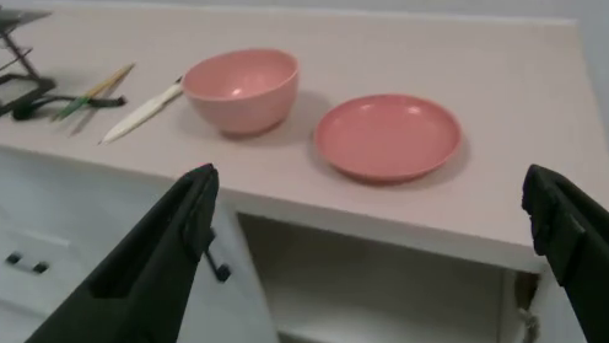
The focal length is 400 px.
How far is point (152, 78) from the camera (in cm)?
67.4
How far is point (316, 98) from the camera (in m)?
0.578
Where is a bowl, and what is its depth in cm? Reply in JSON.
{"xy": [242, 80], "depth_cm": 56.0}
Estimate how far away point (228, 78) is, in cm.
55.5
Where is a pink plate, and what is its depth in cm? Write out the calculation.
Pixel: (387, 135)
Endpoints: (314, 138), (459, 138)
Apparent span = 459 - 314 = 145 px
True span ~ 16.8 cm
Depth = focal length * true span / apparent span = 400 * 16.8 / 145 = 46.3 cm
